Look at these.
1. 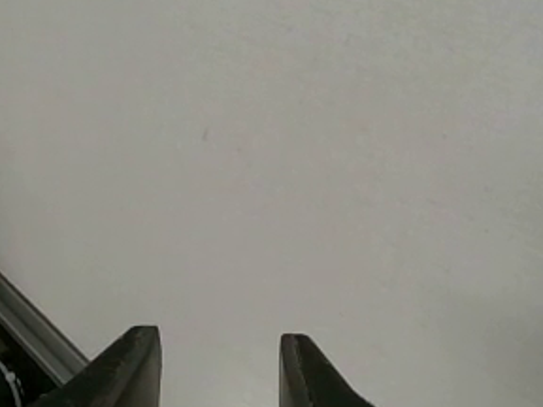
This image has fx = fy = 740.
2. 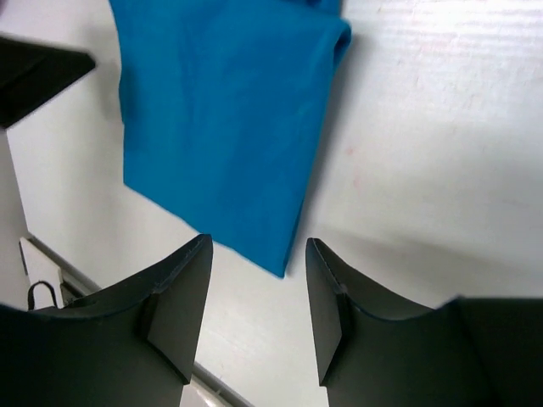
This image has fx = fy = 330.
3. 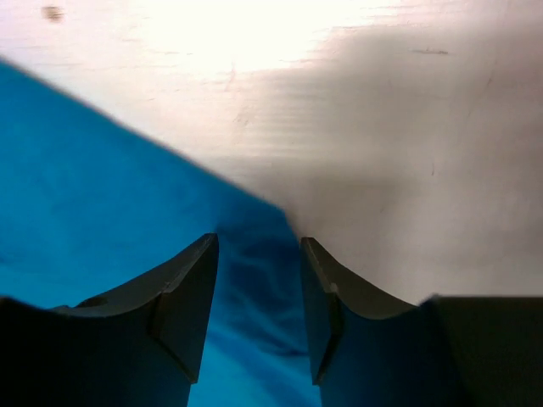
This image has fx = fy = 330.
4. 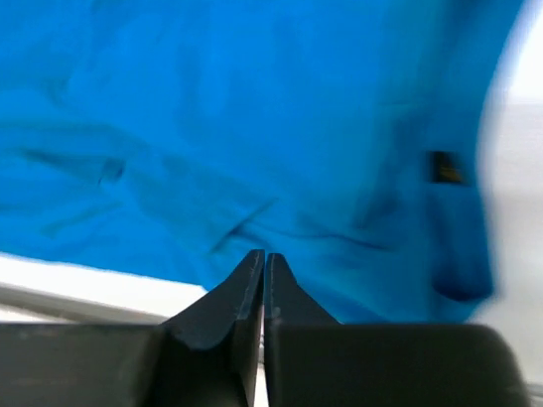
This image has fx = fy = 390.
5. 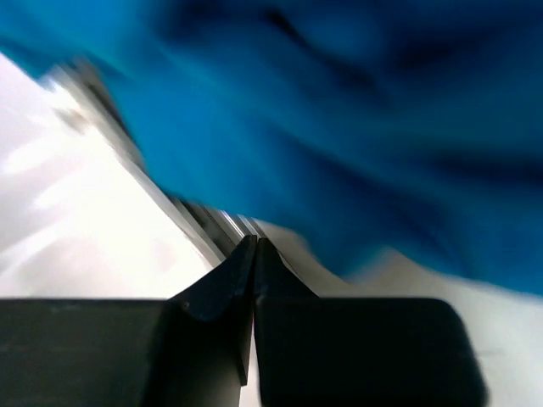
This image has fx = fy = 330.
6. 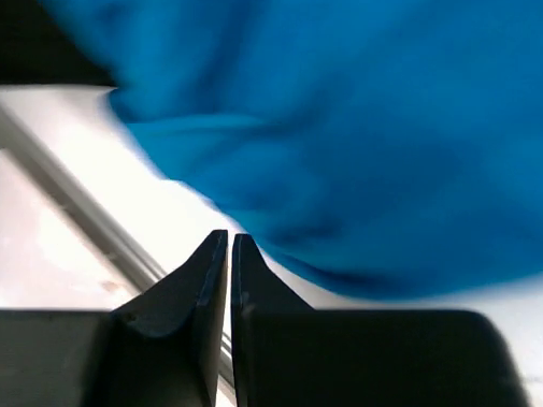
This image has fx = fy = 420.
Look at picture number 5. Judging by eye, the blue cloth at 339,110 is 9.0 centimetres from the camera.
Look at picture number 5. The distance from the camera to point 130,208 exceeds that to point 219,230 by 2.4 centimetres.
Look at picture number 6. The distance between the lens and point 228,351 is 26.6 centimetres.
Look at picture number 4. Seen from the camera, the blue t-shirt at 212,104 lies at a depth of 21.4 centimetres.
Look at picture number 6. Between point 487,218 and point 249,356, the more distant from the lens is point 487,218.
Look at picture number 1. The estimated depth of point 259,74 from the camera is 33.8 centimetres.
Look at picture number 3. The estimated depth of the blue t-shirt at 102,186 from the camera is 16.1 centimetres.
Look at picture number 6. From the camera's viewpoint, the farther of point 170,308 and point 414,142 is point 414,142.
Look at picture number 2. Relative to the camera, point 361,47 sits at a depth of 20.0 centimetres.
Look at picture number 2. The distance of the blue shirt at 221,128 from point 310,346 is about 20.3 centimetres.
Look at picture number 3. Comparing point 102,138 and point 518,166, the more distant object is point 102,138.
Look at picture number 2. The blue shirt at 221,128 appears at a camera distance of 27.2 centimetres.
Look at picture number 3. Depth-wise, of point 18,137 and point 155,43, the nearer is point 155,43.
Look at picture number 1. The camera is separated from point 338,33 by 30.0 centimetres.
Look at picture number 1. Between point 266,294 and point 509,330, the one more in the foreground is point 509,330.
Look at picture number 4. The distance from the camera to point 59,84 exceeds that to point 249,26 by 6.0 centimetres.
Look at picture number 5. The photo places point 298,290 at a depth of 8.7 centimetres.
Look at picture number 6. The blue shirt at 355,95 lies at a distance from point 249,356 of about 15.8 centimetres.
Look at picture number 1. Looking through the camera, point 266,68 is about 33.4 centimetres away.
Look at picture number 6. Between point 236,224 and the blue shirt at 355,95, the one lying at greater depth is point 236,224.
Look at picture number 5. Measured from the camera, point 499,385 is 10.5 centimetres away.
